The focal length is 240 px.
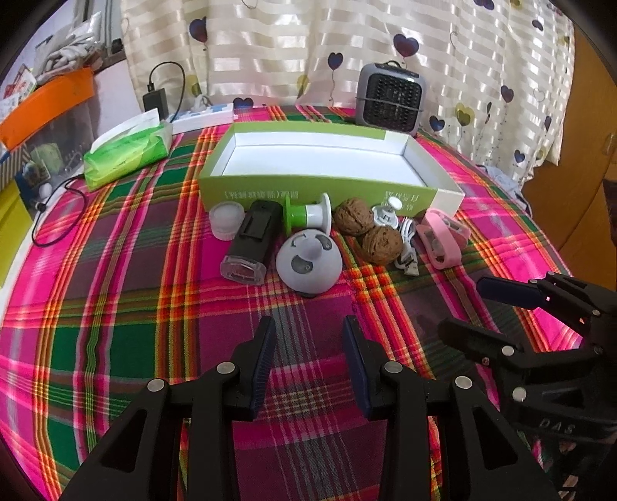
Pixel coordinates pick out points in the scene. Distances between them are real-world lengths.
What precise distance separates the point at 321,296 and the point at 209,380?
0.299ft

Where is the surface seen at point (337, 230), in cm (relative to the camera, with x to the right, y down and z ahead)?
(2.3, -2.4, 18.6)

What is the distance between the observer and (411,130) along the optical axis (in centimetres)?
34.1

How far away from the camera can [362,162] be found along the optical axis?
0.871 feet

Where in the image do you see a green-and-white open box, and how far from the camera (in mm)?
(293, 189), 176 mm

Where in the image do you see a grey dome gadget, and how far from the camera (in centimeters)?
(309, 262), 14.1 centimeters

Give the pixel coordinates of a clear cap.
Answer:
(226, 220)

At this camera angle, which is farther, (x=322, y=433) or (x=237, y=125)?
(x=237, y=125)

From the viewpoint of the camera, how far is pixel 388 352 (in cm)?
12.6

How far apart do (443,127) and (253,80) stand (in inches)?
19.81

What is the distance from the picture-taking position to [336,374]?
0.382 ft

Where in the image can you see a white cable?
(407, 247)

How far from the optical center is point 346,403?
0.106 m

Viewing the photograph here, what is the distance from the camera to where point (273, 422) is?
9.7 cm

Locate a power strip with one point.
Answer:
(204,116)

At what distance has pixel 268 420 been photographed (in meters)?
0.098

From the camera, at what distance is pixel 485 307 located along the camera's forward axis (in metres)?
0.148

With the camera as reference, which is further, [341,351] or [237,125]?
[237,125]

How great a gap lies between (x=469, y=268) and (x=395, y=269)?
0.253 feet

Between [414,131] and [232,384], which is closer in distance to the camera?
[232,384]

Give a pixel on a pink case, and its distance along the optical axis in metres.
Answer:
(442, 239), 0.160 metres

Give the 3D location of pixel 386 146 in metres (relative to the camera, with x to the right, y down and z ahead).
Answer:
(0.108, -0.158, 0.286)

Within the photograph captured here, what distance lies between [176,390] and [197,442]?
2.9 centimetres
